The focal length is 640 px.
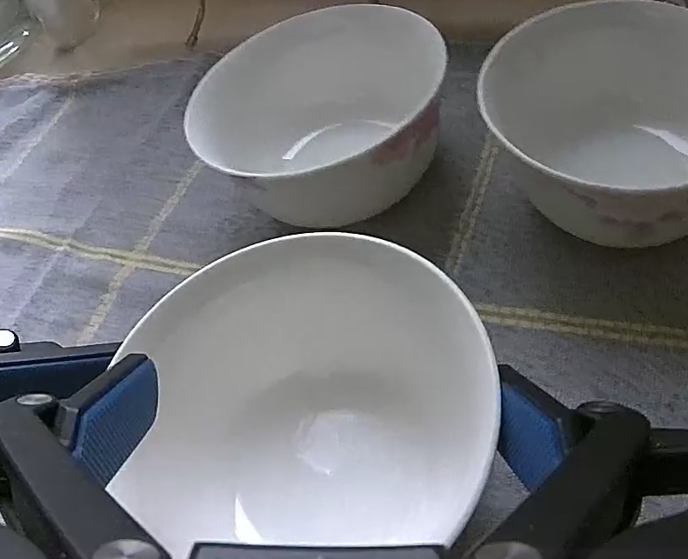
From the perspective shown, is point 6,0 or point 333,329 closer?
point 333,329

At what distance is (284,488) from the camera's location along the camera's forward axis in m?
0.173

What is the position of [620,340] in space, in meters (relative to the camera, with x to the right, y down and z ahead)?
(0.096, 0.023, 0.210)

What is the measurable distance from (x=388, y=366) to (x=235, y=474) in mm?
54

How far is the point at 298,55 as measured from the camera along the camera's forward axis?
0.973 ft

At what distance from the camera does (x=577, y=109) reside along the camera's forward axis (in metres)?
0.257

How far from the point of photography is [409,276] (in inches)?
6.49

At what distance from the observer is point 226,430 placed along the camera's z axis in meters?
0.181

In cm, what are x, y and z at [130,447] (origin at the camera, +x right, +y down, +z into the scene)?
(-4.4, 3.6, 12.8)

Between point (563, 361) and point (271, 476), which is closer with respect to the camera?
point (271, 476)

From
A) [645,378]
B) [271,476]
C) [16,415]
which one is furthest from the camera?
[645,378]

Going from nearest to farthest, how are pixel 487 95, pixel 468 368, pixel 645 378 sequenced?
1. pixel 468 368
2. pixel 645 378
3. pixel 487 95

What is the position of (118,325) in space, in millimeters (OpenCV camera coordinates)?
(-102, 22, 281)

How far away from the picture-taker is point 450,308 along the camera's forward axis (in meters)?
0.154

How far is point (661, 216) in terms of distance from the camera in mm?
192

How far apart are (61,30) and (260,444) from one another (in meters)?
0.452

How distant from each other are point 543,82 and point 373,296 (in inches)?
5.39

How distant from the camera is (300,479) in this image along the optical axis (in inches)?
6.83

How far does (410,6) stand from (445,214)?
17.6 centimetres

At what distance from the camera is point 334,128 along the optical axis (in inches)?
12.27

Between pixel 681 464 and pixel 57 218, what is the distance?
0.339 m

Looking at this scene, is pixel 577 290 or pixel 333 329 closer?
pixel 333 329
